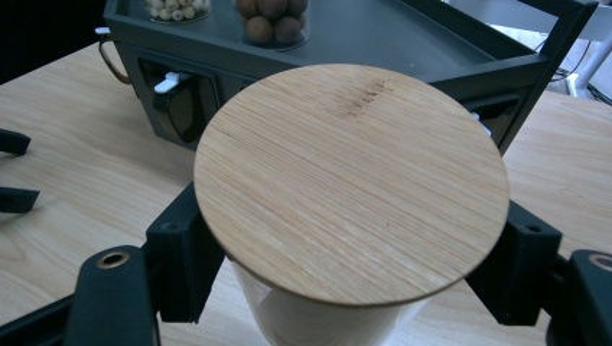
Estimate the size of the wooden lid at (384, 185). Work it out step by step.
True span ≈ 6.5 cm
Endpoints: (195, 185), (507, 185)
Apparent span = 507 − 195 = 312 px
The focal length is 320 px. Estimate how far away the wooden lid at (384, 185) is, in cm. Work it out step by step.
Depth = focal length × true span ÷ apparent span = 320 × 6.5 ÷ 312 = 6.7 cm
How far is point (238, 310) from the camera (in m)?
0.220
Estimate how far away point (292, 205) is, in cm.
6.3
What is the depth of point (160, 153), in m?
0.334
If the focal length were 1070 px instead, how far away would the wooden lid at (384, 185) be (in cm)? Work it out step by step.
Depth = focal length × true span ÷ apparent span = 1070 × 6.5 ÷ 312 = 22.3 cm
